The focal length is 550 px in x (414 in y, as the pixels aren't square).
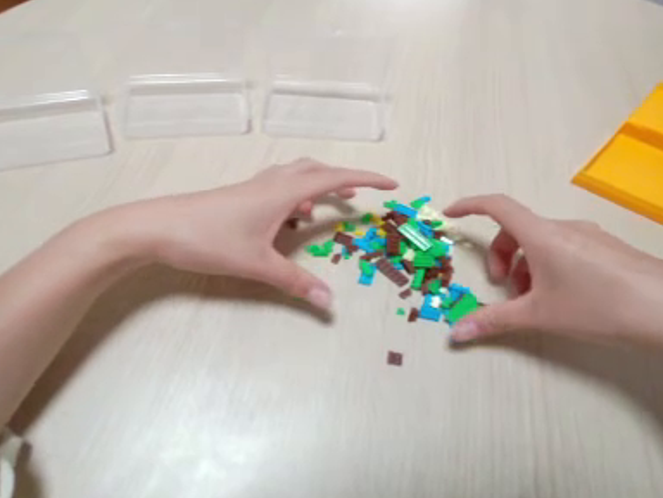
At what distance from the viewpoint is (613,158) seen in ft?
1.36

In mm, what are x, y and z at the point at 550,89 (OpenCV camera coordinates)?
(199, -190, 472)

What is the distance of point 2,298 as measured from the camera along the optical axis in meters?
0.24

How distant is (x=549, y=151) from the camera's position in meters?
0.42

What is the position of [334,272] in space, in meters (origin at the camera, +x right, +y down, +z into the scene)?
(0.002, 0.017, 0.342)

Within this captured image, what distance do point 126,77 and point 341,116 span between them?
0.610 feet

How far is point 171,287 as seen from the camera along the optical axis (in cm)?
33.1

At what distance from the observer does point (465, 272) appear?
35.5cm

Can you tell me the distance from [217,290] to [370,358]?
9.7 cm

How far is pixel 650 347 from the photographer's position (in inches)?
9.41

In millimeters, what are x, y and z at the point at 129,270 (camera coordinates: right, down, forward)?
(-95, 12, 267)

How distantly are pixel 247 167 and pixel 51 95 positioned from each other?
0.587ft

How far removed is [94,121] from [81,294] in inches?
8.53

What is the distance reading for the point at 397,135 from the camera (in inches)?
16.43

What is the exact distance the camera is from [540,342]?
1.086 feet

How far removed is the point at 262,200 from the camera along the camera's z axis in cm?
28.3
